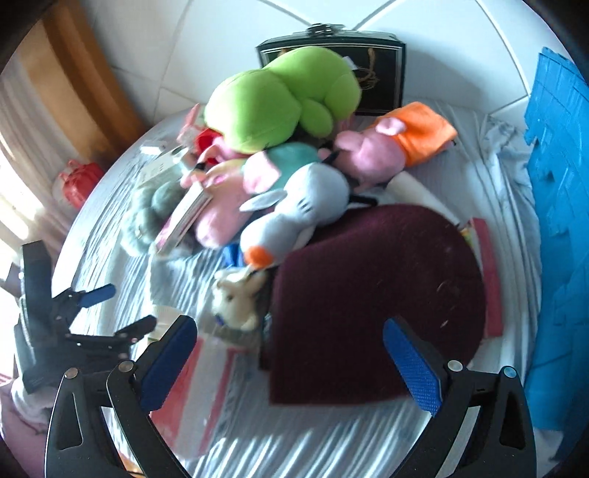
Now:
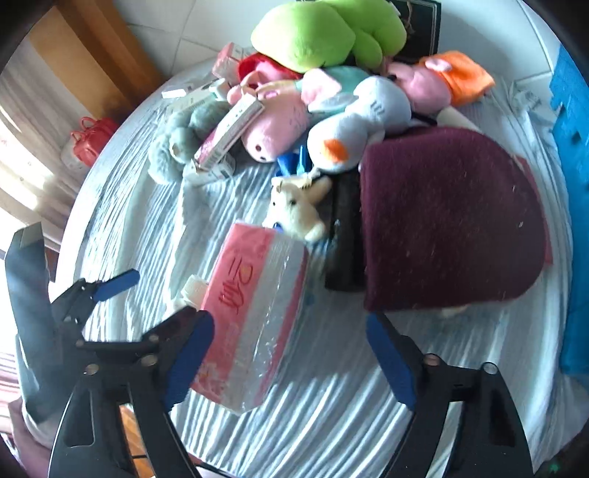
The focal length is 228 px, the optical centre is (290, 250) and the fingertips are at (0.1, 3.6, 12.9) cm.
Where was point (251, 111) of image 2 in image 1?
[199, 202]
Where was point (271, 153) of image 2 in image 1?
[217, 244]
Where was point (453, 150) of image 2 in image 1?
[371, 254]
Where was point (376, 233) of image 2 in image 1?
[278, 346]
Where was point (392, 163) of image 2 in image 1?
[301, 278]
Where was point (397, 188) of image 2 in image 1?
[304, 303]
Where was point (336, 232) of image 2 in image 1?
[266, 324]
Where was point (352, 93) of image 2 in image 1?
[283, 189]
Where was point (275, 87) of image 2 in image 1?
[224, 171]
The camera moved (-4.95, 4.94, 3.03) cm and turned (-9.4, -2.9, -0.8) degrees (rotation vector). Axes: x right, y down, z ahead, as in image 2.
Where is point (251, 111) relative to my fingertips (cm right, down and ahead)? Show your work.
In image 1: (199, 202)
Lens distortion: too large to triangulate
Estimated depth ≈ 19.2 cm
Right of the camera ≈ -3.9 cm
Down from the camera ≈ -13.7 cm
From the fingertips = (right, down, depth) - fingertips = (-3.9, -13.7, 19.2) - (0.1, 3.6, 12.9) = (-4.0, -17.3, 6.3) cm
Between the fingers? no
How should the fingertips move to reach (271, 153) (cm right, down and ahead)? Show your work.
In image 1: (217, 244)
Lens distortion: too large to triangulate
Estimated depth ≈ 20.0 cm
Right of the camera ≈ -1.8 cm
Down from the camera ≈ -9.2 cm
From the fingertips = (right, down, depth) - fingertips = (-1.8, -9.2, 20.0) - (0.1, 3.6, 12.9) = (-1.9, -12.8, 7.1) cm
Between the fingers? no
